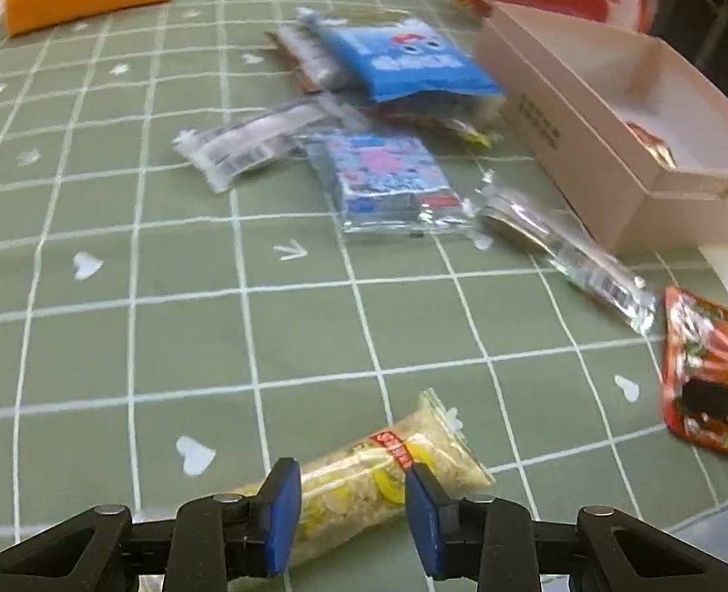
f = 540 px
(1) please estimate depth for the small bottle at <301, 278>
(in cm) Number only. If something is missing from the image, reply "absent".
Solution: absent
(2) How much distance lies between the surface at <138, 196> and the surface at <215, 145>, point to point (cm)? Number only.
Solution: 5.4
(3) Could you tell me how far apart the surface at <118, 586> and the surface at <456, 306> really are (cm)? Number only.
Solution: 20.5
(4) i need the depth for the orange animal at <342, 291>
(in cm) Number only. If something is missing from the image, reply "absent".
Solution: absent
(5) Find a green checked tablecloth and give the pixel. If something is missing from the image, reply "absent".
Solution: <60, 301>
